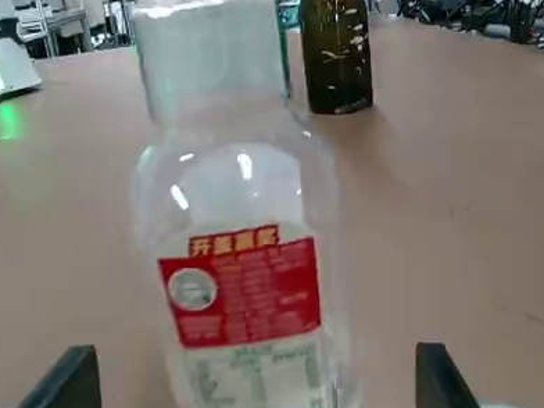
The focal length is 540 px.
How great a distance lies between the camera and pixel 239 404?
157 millimetres

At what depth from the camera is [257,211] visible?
5.35 inches

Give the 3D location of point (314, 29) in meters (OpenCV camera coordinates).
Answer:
(0.052, -0.214, 0.643)

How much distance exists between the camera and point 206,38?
0.132 meters

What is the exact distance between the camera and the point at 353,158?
51.8cm

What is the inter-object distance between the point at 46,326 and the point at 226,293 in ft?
0.742

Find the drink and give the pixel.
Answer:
(242, 240)

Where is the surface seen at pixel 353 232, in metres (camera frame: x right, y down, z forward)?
(0.058, 0.020, 0.383)

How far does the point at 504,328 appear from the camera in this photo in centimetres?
27.0

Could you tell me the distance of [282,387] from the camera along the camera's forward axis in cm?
15.5

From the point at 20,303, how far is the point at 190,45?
283 mm

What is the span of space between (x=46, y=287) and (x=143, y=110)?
0.508 meters

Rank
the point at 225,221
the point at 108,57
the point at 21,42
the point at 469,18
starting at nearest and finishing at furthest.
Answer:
1. the point at 225,221
2. the point at 21,42
3. the point at 469,18
4. the point at 108,57

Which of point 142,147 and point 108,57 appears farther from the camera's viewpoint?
point 108,57

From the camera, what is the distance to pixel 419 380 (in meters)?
0.137

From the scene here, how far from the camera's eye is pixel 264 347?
149 millimetres

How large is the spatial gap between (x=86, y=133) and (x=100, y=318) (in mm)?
468

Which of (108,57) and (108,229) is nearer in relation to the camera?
(108,229)
